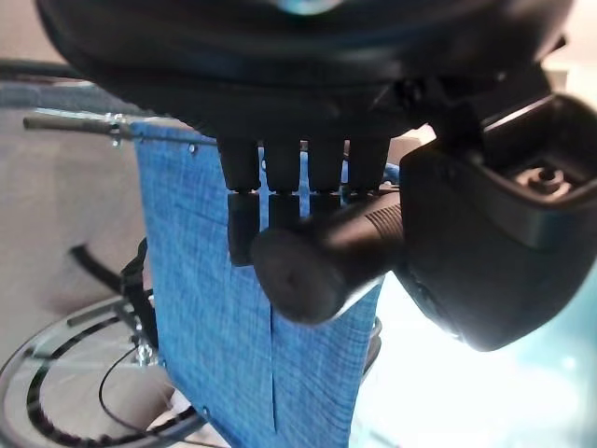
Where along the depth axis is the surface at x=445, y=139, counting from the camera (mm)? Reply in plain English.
The surface at x=445, y=139 appears at a camera distance of 61 mm.
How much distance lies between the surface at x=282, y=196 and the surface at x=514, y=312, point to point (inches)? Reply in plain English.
The real-world distance between the surface at x=282, y=196 and the surface at x=514, y=312 is approximately 3.9 in.
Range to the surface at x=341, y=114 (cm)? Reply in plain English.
Measured from the camera, the surface at x=341, y=114 is 6.1 cm away.
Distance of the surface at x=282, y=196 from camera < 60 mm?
no
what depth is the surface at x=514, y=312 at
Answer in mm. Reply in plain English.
The range from the camera to the surface at x=514, y=312 is 61 mm.
